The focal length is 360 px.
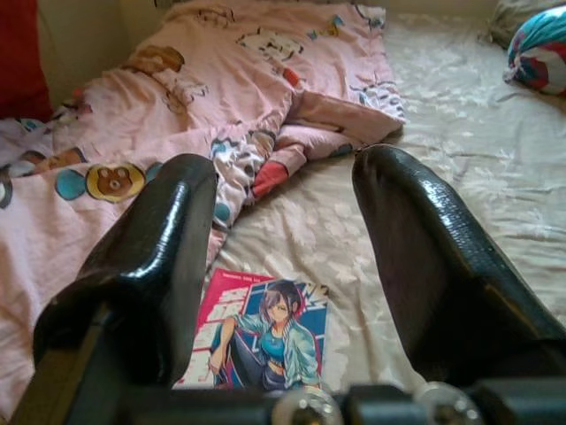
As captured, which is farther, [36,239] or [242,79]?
[242,79]

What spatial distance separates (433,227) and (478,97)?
3.145 feet

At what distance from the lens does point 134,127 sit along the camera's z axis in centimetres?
65.7

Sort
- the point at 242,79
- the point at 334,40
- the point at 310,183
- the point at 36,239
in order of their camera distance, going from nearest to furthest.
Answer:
the point at 36,239 → the point at 310,183 → the point at 242,79 → the point at 334,40

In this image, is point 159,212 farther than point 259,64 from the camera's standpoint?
No

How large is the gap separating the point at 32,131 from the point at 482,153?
900 millimetres

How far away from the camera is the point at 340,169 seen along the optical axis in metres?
0.644

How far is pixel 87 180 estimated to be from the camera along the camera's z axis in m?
0.500

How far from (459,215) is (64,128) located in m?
0.741

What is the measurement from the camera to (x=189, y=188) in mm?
75

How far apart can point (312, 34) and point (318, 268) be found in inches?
32.85

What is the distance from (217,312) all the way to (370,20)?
1.033m

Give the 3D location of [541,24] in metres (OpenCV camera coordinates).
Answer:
(0.620, -0.434, 0.835)

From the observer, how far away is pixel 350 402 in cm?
5.0

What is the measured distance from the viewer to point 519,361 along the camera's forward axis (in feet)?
0.202

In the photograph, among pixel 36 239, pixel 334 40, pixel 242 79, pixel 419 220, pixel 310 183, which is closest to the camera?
pixel 419 220

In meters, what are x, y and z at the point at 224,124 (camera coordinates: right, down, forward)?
(-0.107, -0.160, 0.679)

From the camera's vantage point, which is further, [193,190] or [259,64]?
[259,64]

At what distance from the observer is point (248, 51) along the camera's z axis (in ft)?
3.109

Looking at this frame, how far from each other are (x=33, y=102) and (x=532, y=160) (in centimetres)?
104.1

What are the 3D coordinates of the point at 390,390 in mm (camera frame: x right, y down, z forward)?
(17, 27, 53)

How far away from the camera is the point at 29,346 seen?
0.360 m

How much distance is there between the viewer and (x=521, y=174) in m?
0.657
